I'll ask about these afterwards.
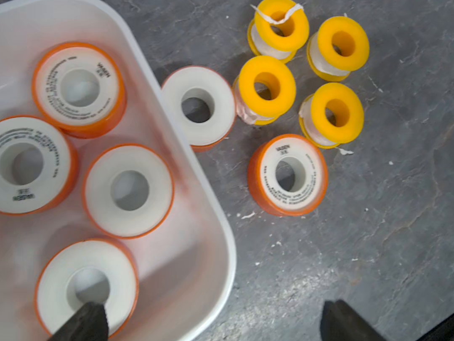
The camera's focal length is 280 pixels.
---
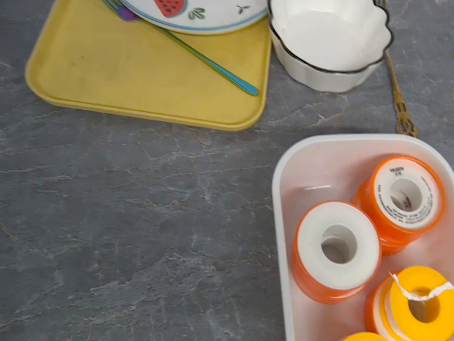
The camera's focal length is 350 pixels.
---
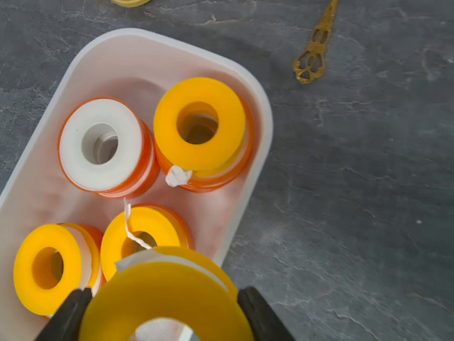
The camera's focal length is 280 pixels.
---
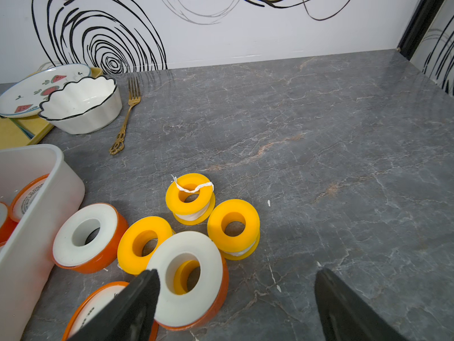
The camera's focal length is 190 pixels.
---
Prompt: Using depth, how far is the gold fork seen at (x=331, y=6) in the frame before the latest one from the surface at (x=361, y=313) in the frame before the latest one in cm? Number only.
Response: 23.2

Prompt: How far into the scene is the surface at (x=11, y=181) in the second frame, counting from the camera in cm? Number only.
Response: 36.2

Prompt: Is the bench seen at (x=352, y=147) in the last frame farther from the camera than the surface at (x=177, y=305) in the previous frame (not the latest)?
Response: Yes

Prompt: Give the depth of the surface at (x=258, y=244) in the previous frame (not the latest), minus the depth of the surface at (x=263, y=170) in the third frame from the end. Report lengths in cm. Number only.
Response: -11.7

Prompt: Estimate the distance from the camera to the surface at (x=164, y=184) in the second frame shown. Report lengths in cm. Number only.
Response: 35.4

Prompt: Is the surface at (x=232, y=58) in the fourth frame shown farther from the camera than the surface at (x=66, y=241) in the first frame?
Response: Yes

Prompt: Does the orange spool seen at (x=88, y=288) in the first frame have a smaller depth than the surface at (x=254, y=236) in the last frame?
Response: No

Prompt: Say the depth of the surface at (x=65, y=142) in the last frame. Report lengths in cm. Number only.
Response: 37.3

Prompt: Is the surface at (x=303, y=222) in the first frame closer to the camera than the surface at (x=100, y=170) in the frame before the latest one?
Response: No

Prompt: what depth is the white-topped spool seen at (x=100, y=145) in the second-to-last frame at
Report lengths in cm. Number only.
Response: 20.9

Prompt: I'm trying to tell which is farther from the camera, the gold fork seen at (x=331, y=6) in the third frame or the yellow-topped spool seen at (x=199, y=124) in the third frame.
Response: gold fork

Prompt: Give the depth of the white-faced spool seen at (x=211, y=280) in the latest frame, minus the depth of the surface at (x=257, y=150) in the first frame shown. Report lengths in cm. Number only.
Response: -11.6

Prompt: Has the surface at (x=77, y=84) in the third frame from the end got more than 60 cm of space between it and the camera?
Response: No

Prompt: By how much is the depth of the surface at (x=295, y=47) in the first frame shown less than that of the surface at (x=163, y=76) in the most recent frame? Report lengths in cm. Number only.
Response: 21.2

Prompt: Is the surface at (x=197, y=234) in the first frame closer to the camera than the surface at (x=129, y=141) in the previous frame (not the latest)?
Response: No

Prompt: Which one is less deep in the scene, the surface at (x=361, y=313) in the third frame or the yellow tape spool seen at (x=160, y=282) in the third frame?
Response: yellow tape spool seen at (x=160, y=282) in the third frame

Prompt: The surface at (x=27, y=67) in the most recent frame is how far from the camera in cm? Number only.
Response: 55.9

